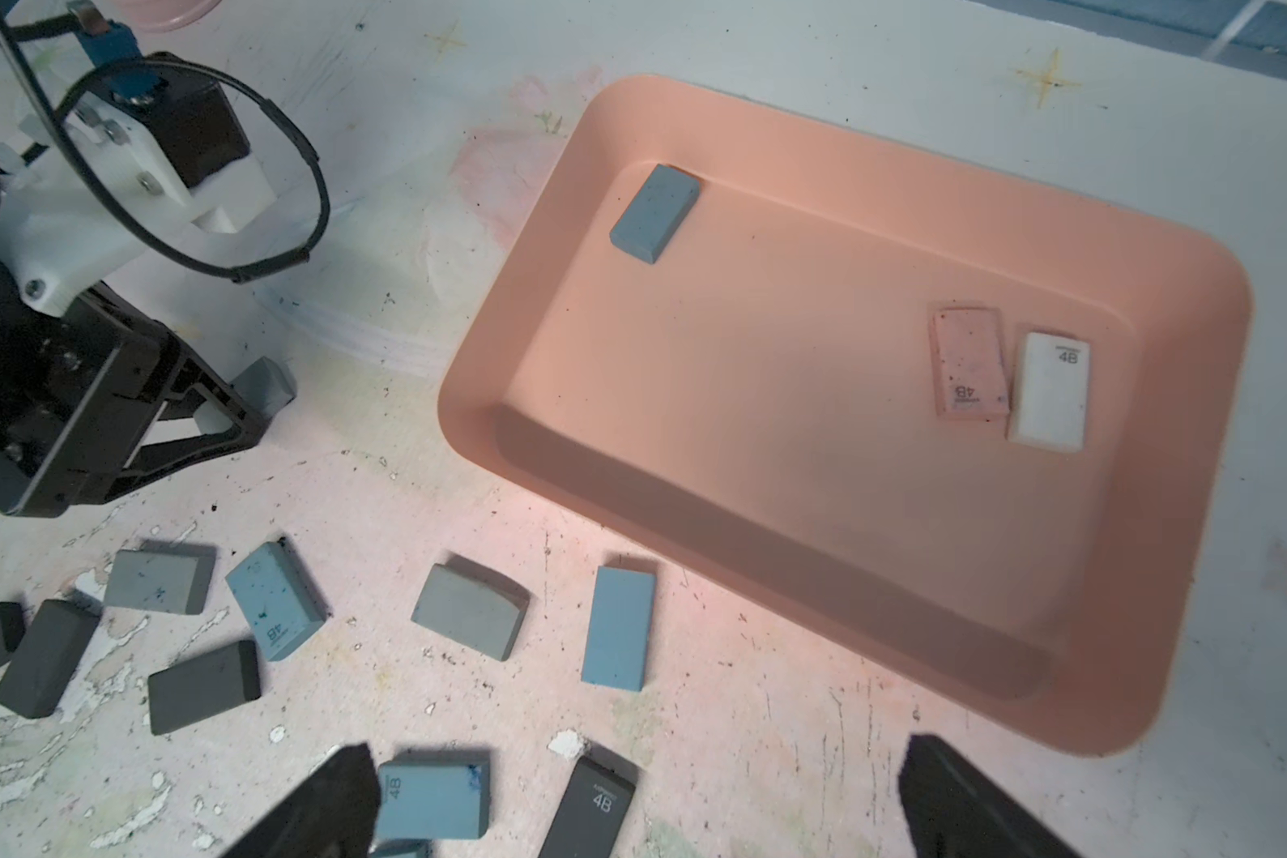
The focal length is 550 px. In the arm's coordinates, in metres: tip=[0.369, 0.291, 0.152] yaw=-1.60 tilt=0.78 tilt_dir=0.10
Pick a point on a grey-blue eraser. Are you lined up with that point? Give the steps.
Grey-blue eraser: at (655, 215)
Spot straight below the gripper: (668, 689)
Offset right in the image ≈ -0.002 m
Offset up in the image ≈ 0.206 m
Image right, in the arm's axes = (cos(yaw), sin(yaw)) = (cos(-1.60), sin(-1.60)) = (-0.029, -1.000)
Image up, in the arm's axes = (-sin(yaw), cos(yaw)) = (1.000, -0.029)
Move = offset right × image right + offset up × image up = -0.002 × (-0.029, -1.000) + 0.206 × (1.000, -0.029) = (0.206, -0.004) m
Target = tip + move = (0.369, 0.291) + (0.206, -0.004) = (0.575, 0.287) m
Length of the move = √(0.206² + (-0.004)²) = 0.206 m
Lined up (within 0.02 m)? 0.206 ≥ 0.02, so no
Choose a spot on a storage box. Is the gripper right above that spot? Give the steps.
Storage box: at (767, 454)
Spot straight below the gripper: (668, 689)
Offset right in the image ≈ 0.046 m
Offset up in the image ≈ 0.092 m
Image right, in the arm's axes = (cos(yaw), sin(yaw)) = (cos(-1.60), sin(-1.60)) = (-0.029, -1.000)
Image up, in the arm's axes = (-sin(yaw), cos(yaw)) = (1.000, -0.029)
Move = offset right × image right + offset up × image up = 0.046 × (-0.029, -1.000) + 0.092 × (1.000, -0.029) = (0.091, -0.049) m
Target = tip + move = (0.369, 0.291) + (0.091, -0.049) = (0.460, 0.242) m
Length of the move = √(0.091² + (-0.049)²) = 0.103 m
Lined up (within 0.02 m)? 0.103 ≥ 0.02, so no
